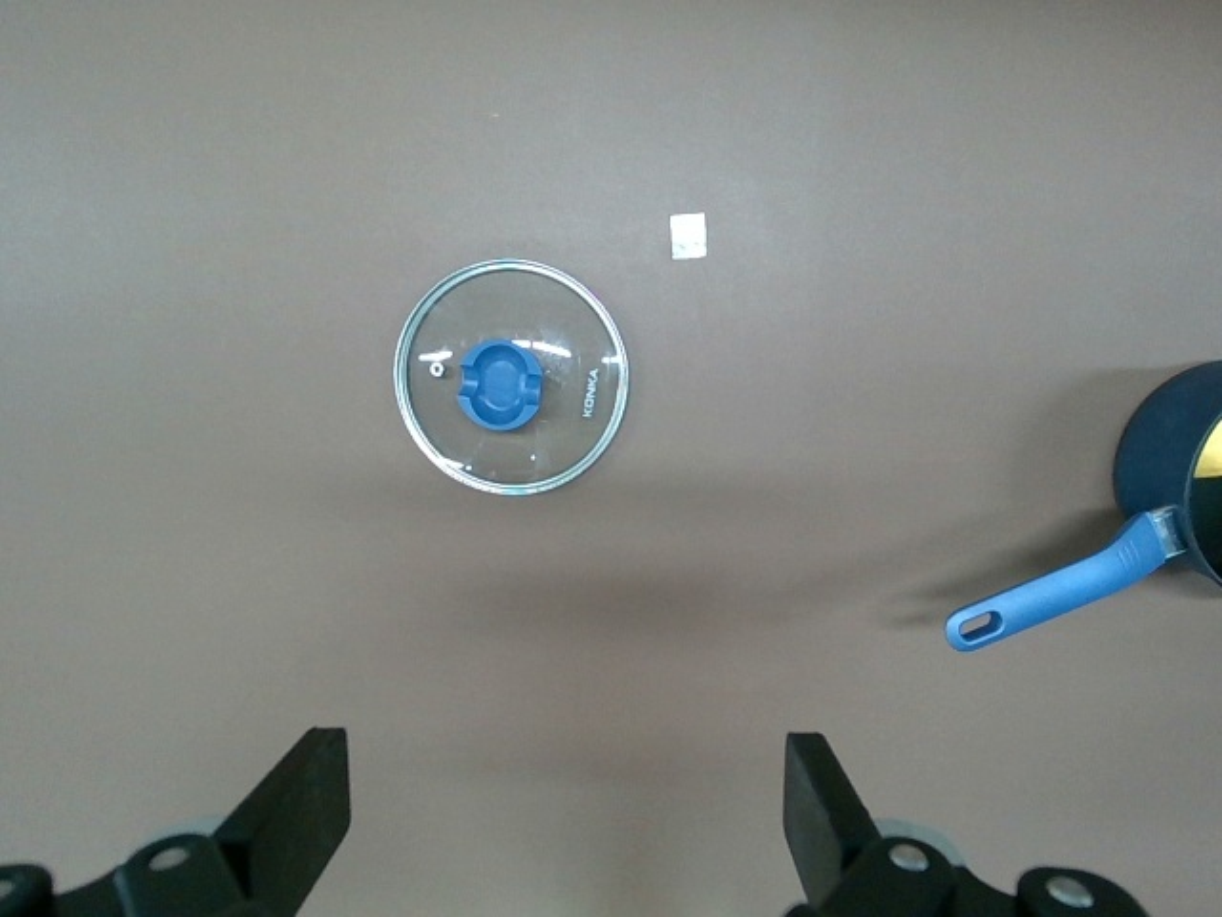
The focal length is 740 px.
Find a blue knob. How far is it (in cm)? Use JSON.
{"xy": [503, 373], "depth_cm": 50.2}
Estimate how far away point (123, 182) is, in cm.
52.8
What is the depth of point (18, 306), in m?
0.55
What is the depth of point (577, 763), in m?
0.60
